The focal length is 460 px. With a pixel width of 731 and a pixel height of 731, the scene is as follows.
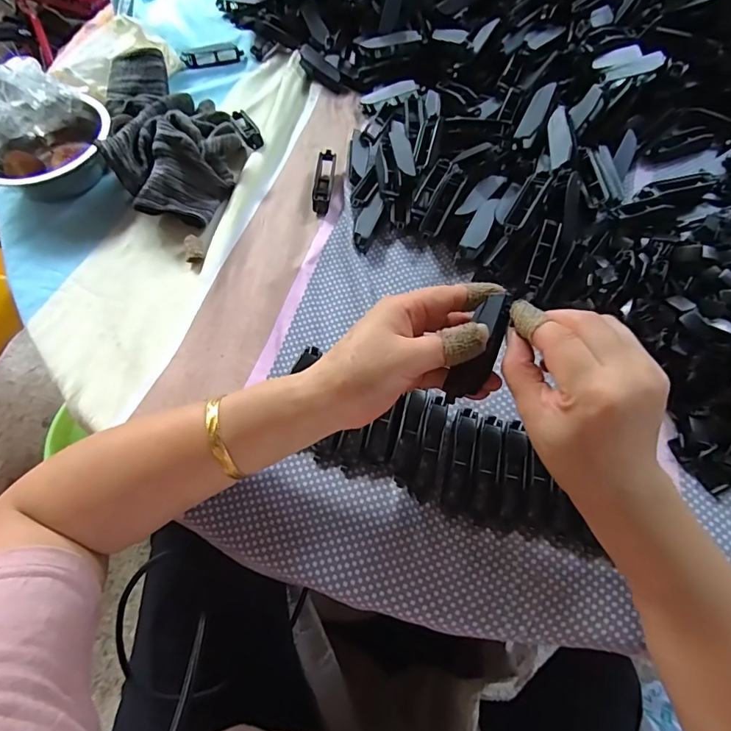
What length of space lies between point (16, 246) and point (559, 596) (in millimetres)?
564

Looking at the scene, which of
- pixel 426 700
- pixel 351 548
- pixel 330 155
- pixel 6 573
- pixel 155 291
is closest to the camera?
pixel 6 573

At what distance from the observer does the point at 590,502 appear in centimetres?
25.3

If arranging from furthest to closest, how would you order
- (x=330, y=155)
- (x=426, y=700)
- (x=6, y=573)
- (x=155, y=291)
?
(x=426, y=700) > (x=330, y=155) > (x=155, y=291) > (x=6, y=573)

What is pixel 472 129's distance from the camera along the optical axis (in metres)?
0.447

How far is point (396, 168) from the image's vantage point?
17.14 inches

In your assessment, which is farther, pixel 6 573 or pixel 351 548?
pixel 351 548

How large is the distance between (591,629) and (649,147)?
0.456 m

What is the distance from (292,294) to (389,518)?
206mm

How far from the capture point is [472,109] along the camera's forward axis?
45.9cm

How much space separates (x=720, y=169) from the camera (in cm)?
45.3

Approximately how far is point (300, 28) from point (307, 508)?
0.584 meters

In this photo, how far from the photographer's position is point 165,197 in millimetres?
429

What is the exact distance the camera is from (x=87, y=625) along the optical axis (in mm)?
248

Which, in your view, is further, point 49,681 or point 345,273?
point 345,273

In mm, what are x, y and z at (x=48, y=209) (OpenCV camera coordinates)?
(-329, -162, 464)

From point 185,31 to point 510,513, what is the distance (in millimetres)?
712

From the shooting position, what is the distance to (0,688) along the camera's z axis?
0.644 feet

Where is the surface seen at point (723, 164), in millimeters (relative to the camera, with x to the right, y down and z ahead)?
(354, -199, 454)

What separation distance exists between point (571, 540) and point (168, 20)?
0.779 metres

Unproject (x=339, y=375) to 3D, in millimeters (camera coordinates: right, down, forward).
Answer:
(-15, 5, 253)

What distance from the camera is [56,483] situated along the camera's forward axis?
0.881 feet

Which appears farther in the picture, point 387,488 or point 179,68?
point 179,68
